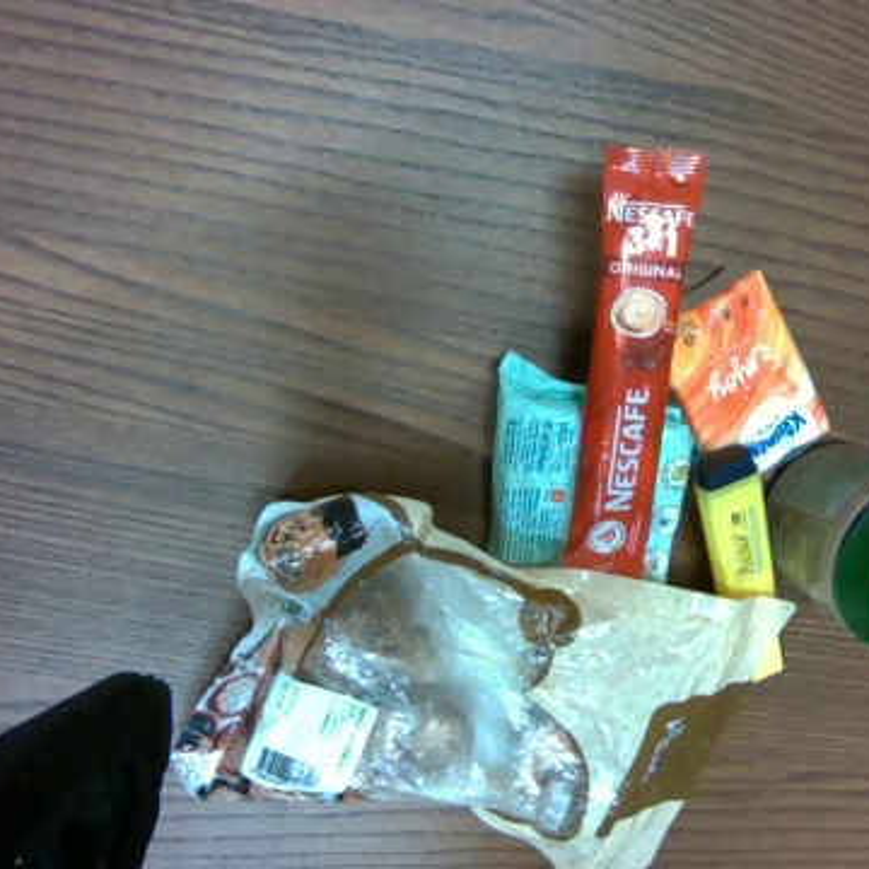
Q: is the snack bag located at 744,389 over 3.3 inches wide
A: no
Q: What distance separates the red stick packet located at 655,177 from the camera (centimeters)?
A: That's 25 centimeters.
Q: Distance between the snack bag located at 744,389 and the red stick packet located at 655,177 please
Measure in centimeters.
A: Close to 9 centimeters.
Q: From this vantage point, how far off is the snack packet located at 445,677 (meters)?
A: 0.29 meters.
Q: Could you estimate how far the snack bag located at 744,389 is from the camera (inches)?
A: The snack bag located at 744,389 sits about 12 inches away.
